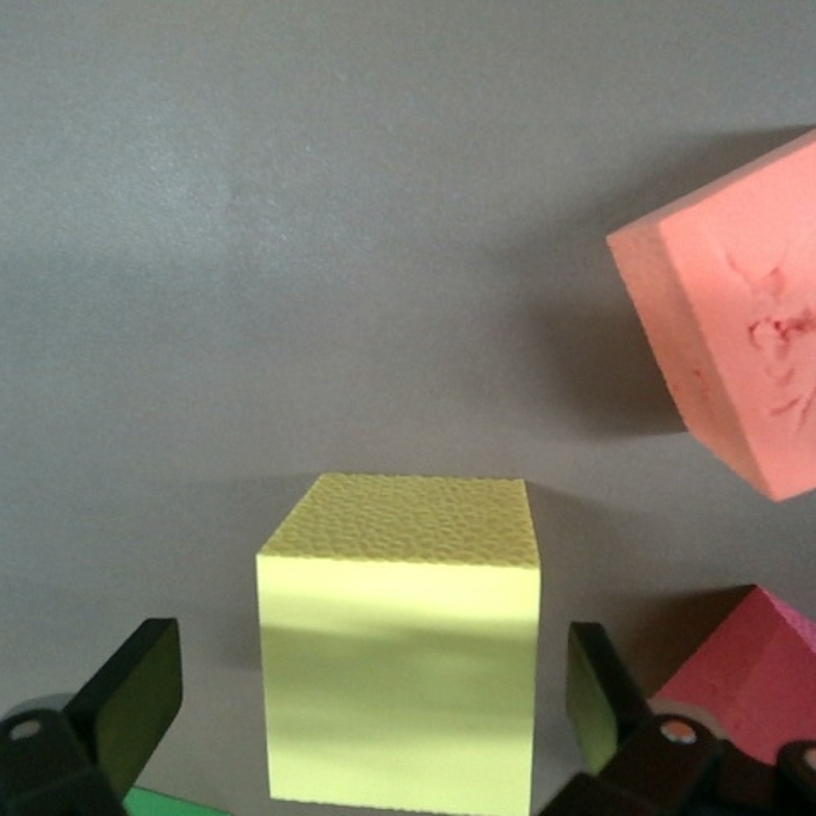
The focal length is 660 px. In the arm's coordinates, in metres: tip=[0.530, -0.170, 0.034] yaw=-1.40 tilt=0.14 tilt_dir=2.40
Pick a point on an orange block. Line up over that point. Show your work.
Orange block: at (810, 332)
Where the gripper would land: (373, 664)
Offset right in the picture ≈ 0.089 m
Offset up in the picture ≈ 0.082 m
Picture right, in the arm's axes = (cos(yaw), sin(yaw)) = (cos(-1.40), sin(-1.40)) = (0.170, -0.985)
Picture up, in the arm's axes = (-sin(yaw), cos(yaw)) = (0.985, 0.170)
Move = offset right · picture right + offset up · picture up = 0.089 · (0.170, -0.985) + 0.082 · (0.985, 0.170) = (0.096, -0.074) m
Goal = tip + move = (0.530, -0.170) + (0.096, -0.074) = (0.626, -0.244) m
Distance to move = √(0.096² + (-0.074)²) = 0.121 m
Lined up already (within 0.02 m)? 0.121 ≥ 0.02, so no
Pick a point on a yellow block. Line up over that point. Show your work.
Yellow block: at (396, 655)
Where the gripper would land: (373, 664)
Offset right in the picture ≈ 0.010 m
Offset up in the picture ≈ 0.016 m
Picture right, in the arm's axes = (cos(yaw), sin(yaw)) = (cos(-1.40), sin(-1.40)) = (0.170, -0.985)
Picture up, in the arm's axes = (-sin(yaw), cos(yaw)) = (0.985, 0.170)
Move = offset right · picture right + offset up · picture up = 0.010 · (0.170, -0.985) + 0.016 · (0.985, 0.170) = (0.017, -0.007) m
Goal = tip + move = (0.530, -0.170) + (0.017, -0.007) = (0.547, -0.177) m
Distance to move = √(0.017² + (-0.007)²) = 0.018 m
Lined up already (within 0.02 m)? 0.018 < 0.02, so yes
